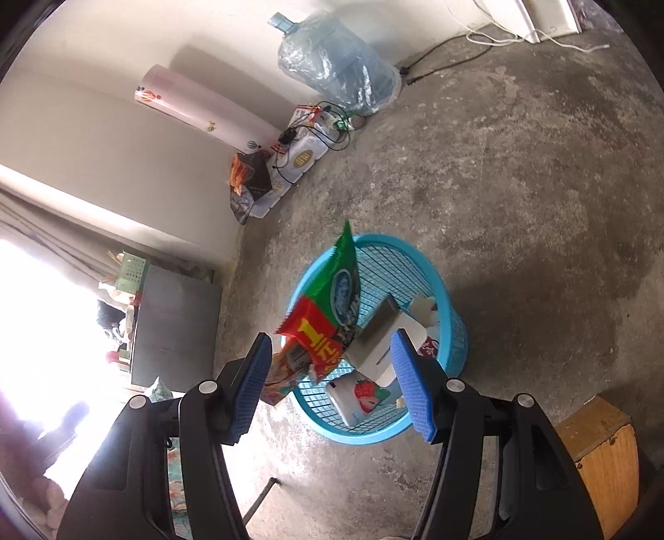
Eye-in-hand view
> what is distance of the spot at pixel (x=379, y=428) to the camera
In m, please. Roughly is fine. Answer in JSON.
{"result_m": 0.23}
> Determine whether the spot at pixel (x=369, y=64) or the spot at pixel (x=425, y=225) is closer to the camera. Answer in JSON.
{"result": "spot at pixel (x=425, y=225)"}
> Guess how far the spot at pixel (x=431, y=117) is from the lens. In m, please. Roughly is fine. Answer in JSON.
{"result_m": 0.55}
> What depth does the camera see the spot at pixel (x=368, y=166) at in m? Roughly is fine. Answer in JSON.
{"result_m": 0.68}
